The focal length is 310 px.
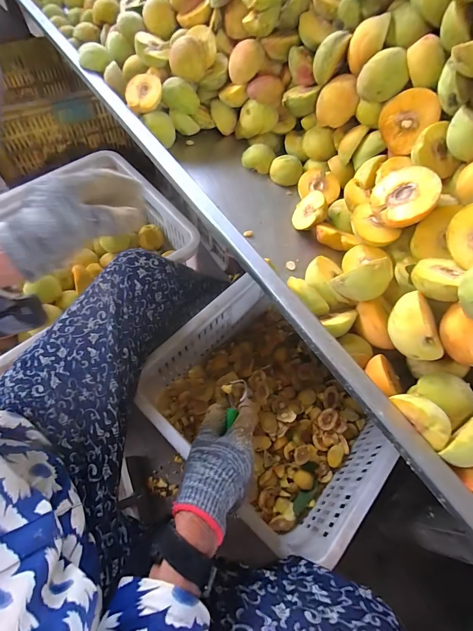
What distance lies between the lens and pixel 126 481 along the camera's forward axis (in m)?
0.631

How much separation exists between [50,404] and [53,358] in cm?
6.1

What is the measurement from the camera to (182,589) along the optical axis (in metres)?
0.262

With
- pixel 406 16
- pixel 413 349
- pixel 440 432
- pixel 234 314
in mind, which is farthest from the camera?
pixel 234 314

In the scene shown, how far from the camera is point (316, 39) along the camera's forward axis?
0.450 m

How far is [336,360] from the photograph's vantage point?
308 mm

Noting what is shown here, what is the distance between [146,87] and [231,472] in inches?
21.92

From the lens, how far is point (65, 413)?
0.365 metres

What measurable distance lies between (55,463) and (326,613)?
0.290 metres

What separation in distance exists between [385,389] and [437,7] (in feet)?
1.415

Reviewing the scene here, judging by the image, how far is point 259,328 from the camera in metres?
0.722

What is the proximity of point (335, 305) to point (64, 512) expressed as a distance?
13.22 inches

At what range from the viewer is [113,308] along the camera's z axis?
421 mm

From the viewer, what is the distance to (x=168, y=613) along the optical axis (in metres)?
0.249

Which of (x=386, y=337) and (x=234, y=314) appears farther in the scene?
(x=234, y=314)

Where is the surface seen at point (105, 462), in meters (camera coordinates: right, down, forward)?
(-0.146, 0.164, 0.352)

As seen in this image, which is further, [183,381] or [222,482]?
[183,381]

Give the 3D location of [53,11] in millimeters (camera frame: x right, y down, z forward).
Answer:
(-394, -654, 678)

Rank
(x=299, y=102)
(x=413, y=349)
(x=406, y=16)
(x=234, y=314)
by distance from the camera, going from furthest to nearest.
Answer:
(x=234, y=314) > (x=299, y=102) > (x=406, y=16) > (x=413, y=349)

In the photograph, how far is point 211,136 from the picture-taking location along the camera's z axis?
0.574m

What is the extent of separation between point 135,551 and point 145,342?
0.788 feet

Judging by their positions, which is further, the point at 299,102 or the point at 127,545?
the point at 299,102

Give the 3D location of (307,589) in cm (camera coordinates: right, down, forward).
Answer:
(6.7, 26.2, 30.1)
